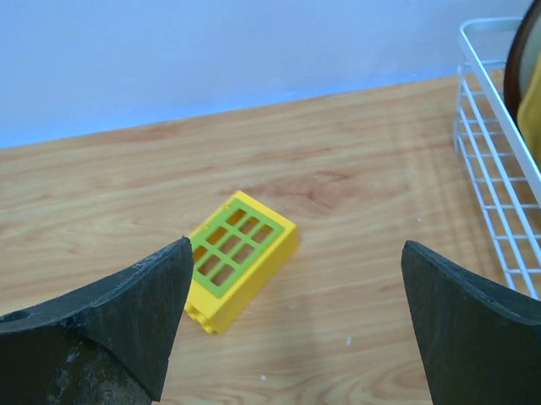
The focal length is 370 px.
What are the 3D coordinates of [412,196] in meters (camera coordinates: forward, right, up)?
(0.327, 0.131, 0.006)

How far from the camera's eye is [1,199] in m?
0.40

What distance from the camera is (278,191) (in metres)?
0.35

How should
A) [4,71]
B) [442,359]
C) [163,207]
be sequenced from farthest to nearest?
[4,71] > [163,207] > [442,359]

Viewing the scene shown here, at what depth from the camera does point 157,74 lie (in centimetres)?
41.0

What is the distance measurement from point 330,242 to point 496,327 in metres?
0.23

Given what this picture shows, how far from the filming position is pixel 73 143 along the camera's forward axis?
0.45 metres

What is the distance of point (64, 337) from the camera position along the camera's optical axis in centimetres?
7.0

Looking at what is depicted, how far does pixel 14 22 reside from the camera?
35.9 centimetres

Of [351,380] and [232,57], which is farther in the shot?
[232,57]

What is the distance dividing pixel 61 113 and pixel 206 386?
0.35 metres

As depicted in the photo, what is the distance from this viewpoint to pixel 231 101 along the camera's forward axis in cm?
44.2

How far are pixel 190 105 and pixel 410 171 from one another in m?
0.26

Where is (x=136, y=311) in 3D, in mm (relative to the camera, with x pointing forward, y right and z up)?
(99, -35, -29)

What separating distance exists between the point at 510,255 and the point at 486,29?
0.614ft

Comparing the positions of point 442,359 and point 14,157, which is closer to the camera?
point 442,359

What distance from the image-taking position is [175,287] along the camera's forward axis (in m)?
0.13
